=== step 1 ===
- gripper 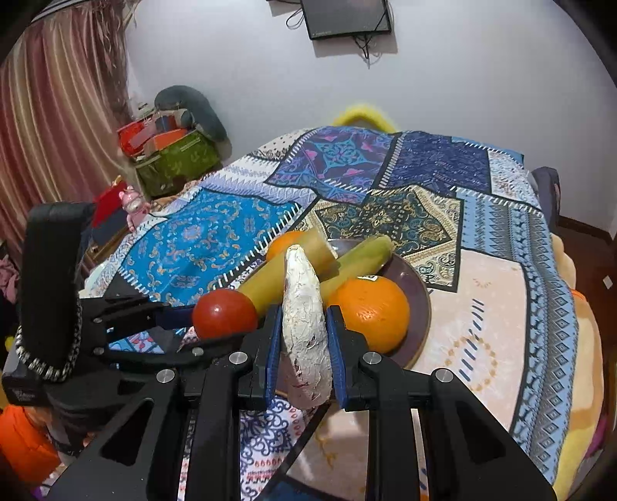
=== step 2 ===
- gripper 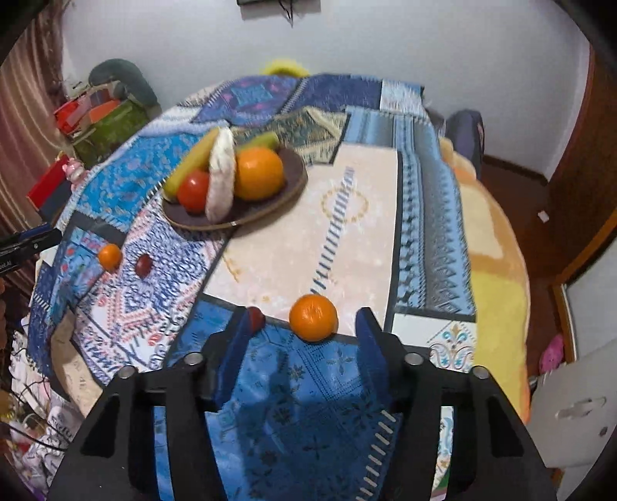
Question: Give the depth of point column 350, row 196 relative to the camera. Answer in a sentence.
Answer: The depth is 270 mm.

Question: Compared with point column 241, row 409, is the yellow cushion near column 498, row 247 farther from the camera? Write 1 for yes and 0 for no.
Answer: 1

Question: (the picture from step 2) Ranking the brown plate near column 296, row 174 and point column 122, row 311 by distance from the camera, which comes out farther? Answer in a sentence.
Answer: The brown plate near column 296, row 174, it's more distant.

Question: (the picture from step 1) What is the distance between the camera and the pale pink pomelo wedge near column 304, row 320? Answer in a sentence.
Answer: The camera is 101 mm from the pale pink pomelo wedge near column 304, row 320.

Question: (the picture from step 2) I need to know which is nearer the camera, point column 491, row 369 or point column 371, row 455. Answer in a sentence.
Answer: That would be point column 371, row 455.

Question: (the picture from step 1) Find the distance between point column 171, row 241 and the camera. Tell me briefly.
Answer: Maybe 337 mm.

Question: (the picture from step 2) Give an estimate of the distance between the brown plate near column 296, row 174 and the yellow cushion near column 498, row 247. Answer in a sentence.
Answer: They're about 275 mm apart.

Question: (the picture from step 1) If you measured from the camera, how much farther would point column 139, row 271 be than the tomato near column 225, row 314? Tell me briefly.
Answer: 156 mm farther.

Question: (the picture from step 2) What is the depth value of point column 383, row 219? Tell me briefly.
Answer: Somewhere near 248 mm.

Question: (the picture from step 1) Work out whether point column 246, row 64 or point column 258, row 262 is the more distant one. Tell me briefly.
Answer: Point column 246, row 64, by depth.

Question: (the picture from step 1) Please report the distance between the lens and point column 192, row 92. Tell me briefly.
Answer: About 1130 mm from the camera.

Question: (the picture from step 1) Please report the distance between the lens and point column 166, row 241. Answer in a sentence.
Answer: The camera is 337 mm from point column 166, row 241.

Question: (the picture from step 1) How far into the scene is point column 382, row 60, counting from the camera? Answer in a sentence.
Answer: It's 806 mm away.

